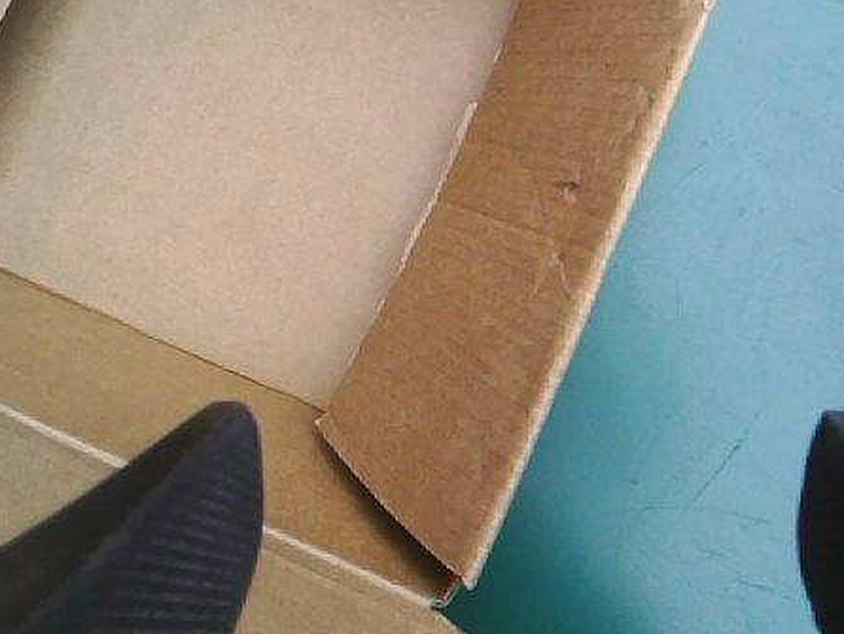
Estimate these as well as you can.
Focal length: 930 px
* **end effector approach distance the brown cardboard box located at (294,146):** 22.0 cm
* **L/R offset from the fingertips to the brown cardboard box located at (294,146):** 8.4 cm left
